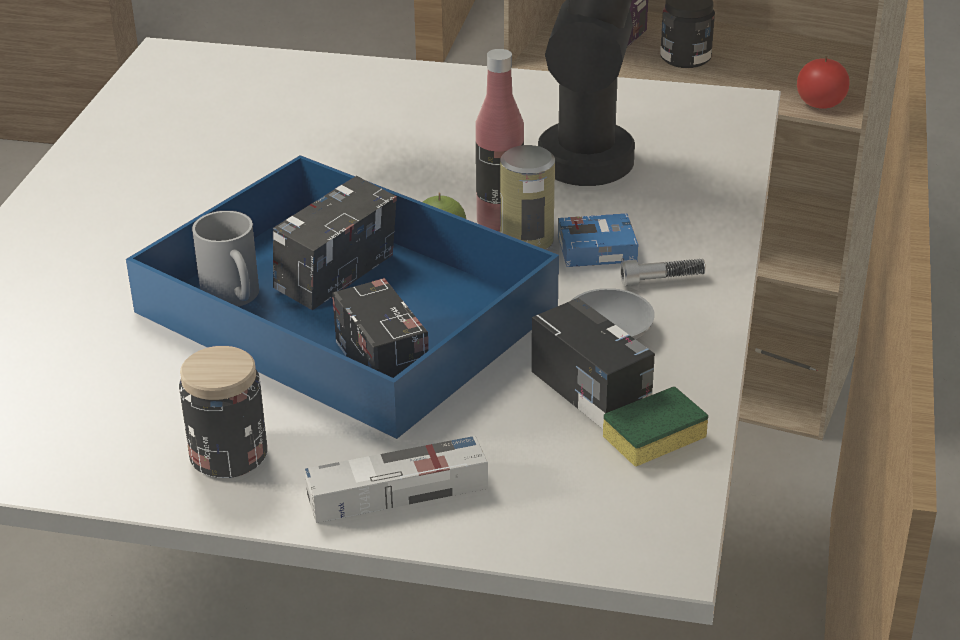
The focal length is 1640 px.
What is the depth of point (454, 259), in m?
1.99
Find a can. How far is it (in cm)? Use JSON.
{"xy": [528, 194], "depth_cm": 197.5}
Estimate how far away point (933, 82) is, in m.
4.14
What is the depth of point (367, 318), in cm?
179.3
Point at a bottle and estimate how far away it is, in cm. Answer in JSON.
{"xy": [495, 136], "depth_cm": 199.6}
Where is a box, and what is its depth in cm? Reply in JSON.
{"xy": [590, 359], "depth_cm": 172.2}
